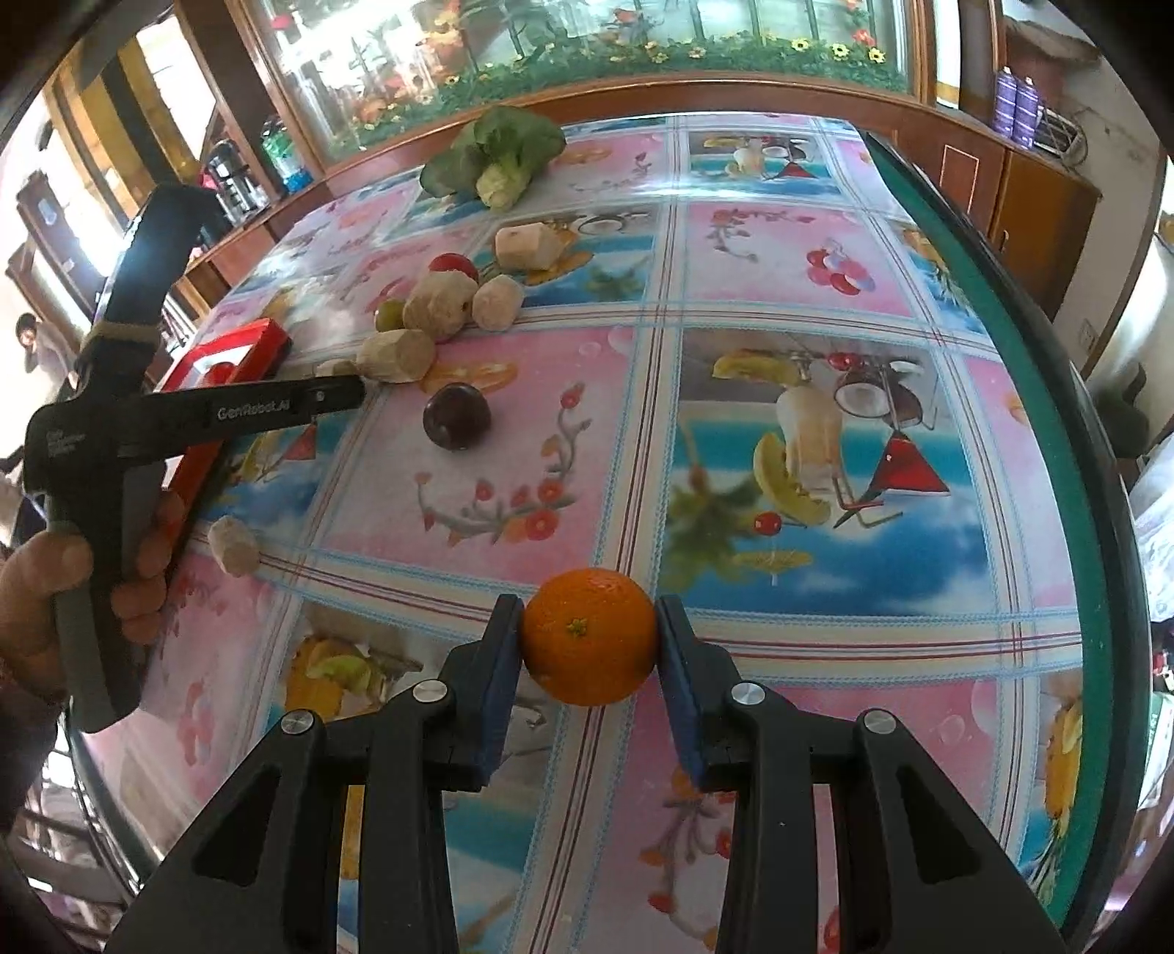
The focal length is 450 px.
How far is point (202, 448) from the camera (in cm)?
21.1
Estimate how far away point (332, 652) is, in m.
0.15
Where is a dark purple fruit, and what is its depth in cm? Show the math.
Pixel: (458, 419)
Edges: (434, 442), (479, 391)
Span in pixels = √((479 - 434)² + (442 - 391)²) = 68 px
Actual span ≈ 2.8 cm
Distance from the camera = focal length · actual span / span in pixels = 450 · 2.8 / 68 = 18.5 cm
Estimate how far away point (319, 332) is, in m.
0.28
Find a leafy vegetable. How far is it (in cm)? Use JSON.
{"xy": [495, 157], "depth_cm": 29.2}
